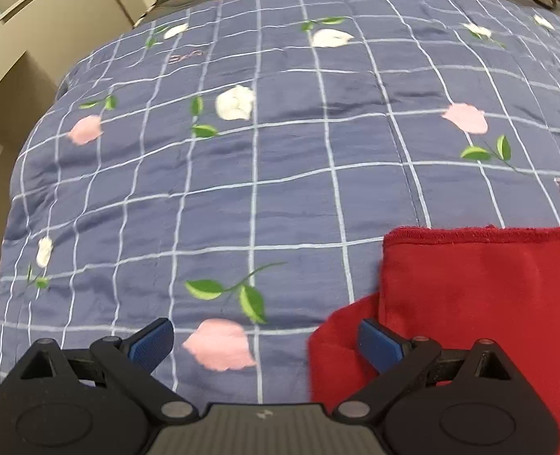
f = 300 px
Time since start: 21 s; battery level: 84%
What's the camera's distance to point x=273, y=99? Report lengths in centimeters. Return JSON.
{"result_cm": 30.6}
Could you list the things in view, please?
A patterned fabric cover, a red cloth and a black gripper with blue pads are in view.
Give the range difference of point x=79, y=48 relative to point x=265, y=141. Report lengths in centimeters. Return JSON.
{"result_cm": 65.0}
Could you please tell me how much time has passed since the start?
21 seconds
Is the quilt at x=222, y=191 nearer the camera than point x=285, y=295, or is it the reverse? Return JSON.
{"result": "point x=285, y=295"}
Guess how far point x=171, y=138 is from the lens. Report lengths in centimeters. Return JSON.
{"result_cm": 32.1}
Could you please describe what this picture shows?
A black gripper with blue pads is reaching over a blue-grey fabric with white grid lines and a floral pattern, with a piece of red cloth lying on it at the lower right.
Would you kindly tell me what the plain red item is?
It is a piece of red cloth, possibly a garment.
